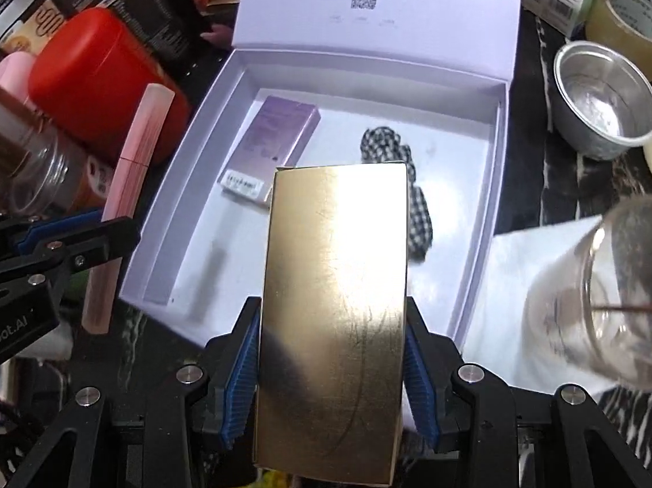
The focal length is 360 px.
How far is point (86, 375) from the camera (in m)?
0.263
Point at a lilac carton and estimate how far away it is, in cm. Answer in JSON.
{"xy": [275, 139], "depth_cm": 27.1}
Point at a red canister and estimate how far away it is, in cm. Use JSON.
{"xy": [90, 77], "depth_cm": 20.5}
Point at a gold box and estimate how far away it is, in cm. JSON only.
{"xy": [336, 272], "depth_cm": 9.8}
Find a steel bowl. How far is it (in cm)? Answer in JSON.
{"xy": [604, 106], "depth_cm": 22.6}
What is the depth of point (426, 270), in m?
0.229
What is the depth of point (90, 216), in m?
0.148
